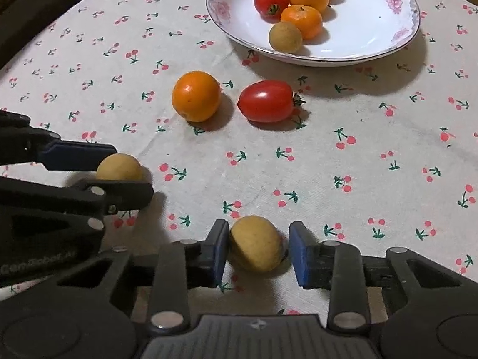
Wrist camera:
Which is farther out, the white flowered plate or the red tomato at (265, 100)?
the white flowered plate
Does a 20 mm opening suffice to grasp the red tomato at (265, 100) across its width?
no
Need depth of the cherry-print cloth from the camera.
192 mm
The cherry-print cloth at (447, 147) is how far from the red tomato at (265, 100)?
134 mm
